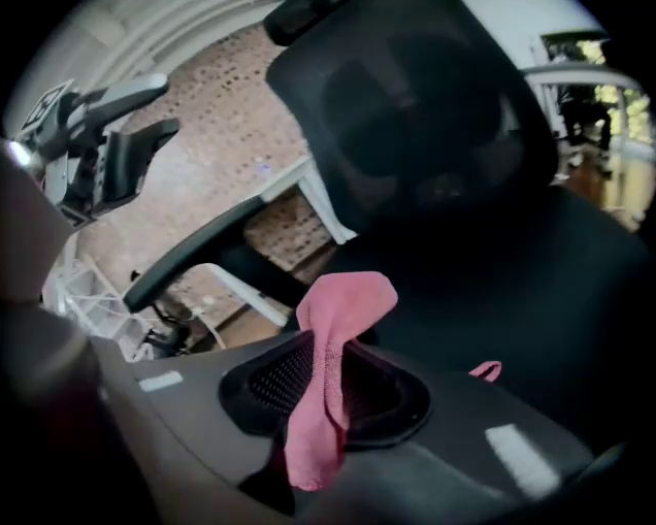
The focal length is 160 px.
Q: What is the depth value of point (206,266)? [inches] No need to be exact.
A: Point (206,266) sits 49 in from the camera.
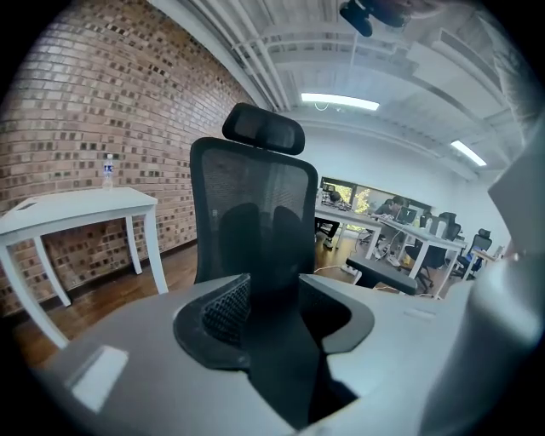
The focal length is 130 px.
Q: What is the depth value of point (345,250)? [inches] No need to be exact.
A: Point (345,250) sits 85 in from the camera.
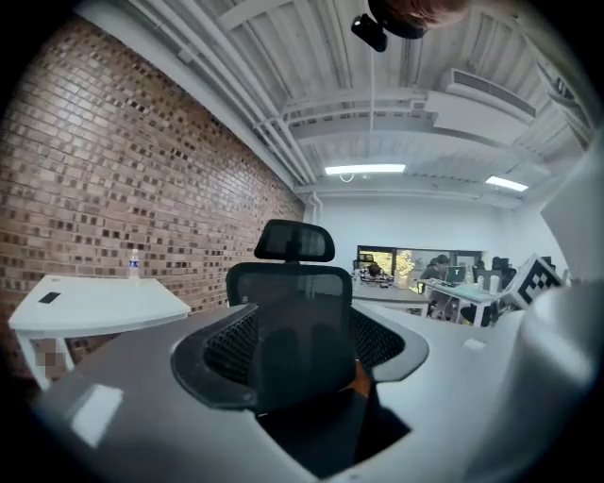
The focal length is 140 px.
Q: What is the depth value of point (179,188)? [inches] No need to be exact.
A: Point (179,188) sits 36 in from the camera.
